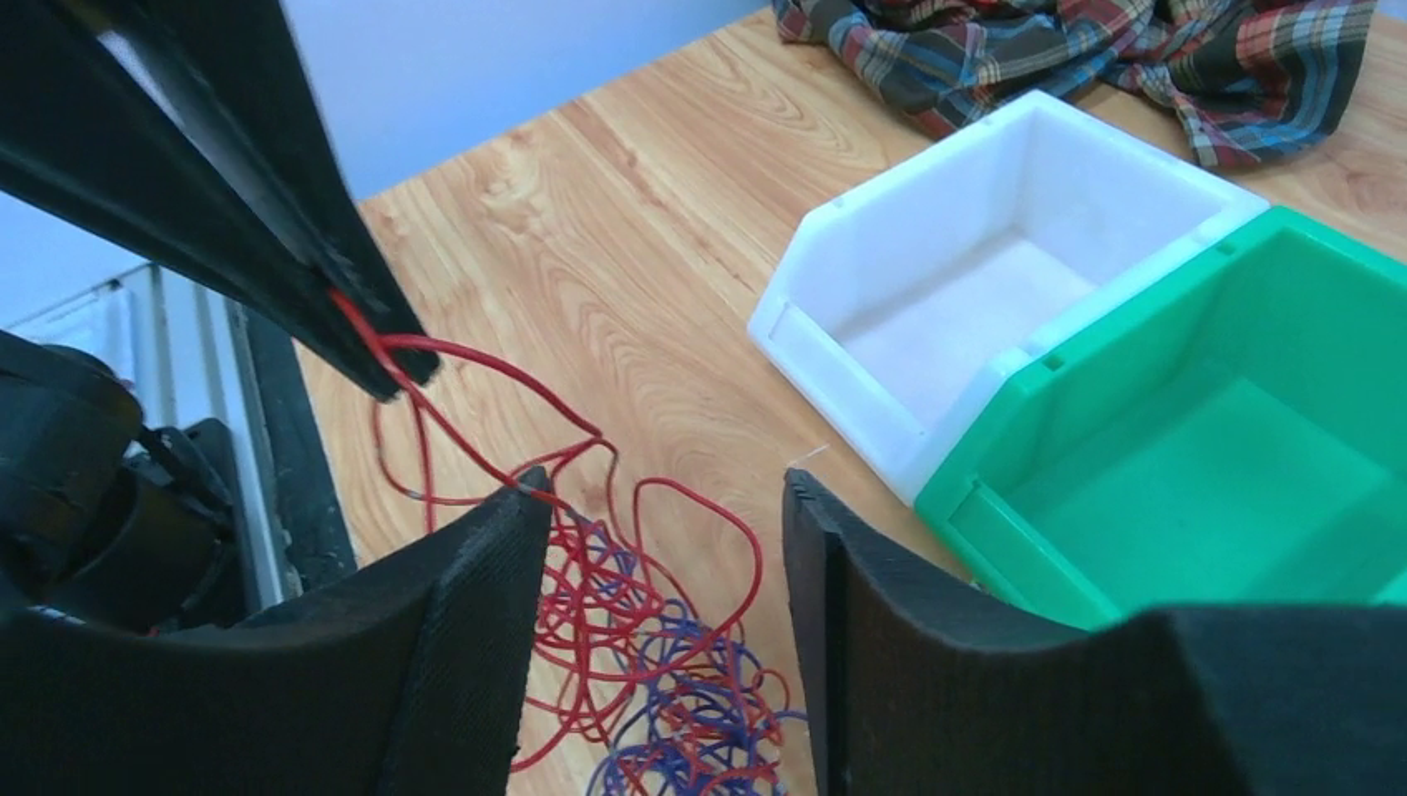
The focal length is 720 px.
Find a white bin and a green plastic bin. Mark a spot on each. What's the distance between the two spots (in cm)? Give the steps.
White bin: pixel (969, 256), depth ≈ 39.5 cm
Green plastic bin: pixel (1175, 468), depth ≈ 30.1 cm
Gap across the image ≈ 12.0 cm
Depth gap = 39.5 − 30.1 = 9.4 cm
Total distance = √(gap across the image² + depth gap²) = √(12.0² + 9.4²) = 15.2 cm
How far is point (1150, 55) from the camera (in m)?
0.44
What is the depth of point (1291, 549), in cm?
27.3
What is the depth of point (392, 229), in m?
0.51
